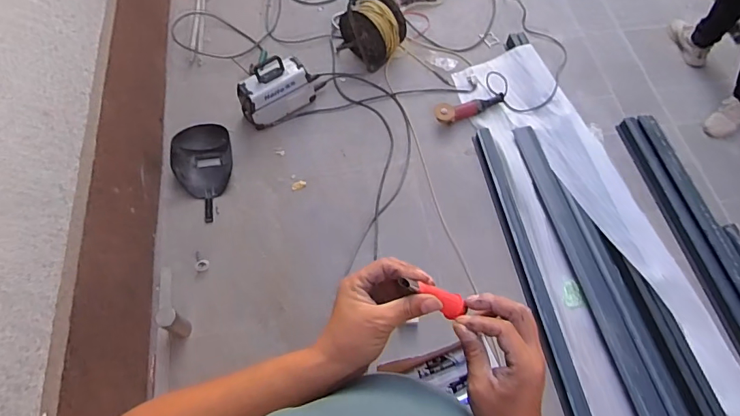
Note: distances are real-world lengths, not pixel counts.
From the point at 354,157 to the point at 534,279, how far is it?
0.874 m

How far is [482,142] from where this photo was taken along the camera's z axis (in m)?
1.927

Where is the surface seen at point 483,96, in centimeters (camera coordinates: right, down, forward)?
(51.7, -50.7, 207.7)

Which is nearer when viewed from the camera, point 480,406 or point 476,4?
point 480,406

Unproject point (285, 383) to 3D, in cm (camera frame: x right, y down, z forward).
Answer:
(-8.3, 17.2, 44.8)

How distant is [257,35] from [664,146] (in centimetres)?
191.2

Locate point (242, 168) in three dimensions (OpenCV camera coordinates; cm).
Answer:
(-53.3, -16.7, 191.2)

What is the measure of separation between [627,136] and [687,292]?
0.678 metres

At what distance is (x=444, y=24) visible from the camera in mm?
2275

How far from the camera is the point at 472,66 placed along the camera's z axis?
212.9 cm

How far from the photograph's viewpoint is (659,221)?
1817mm

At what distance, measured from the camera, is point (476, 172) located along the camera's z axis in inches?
74.21

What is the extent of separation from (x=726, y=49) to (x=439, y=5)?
130.2 cm

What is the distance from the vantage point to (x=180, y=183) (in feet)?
6.089

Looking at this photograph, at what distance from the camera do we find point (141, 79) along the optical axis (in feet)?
6.041

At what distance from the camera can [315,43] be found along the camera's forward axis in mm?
2238

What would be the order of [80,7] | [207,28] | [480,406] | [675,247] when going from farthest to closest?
[207,28] > [675,247] > [80,7] > [480,406]

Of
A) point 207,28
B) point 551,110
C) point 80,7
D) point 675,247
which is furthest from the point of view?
point 207,28

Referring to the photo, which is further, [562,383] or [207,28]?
[207,28]

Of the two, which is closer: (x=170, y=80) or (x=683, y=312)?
(x=683, y=312)

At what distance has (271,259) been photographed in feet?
5.800

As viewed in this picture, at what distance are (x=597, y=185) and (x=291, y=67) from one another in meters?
1.331

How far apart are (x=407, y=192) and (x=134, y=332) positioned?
3.598ft
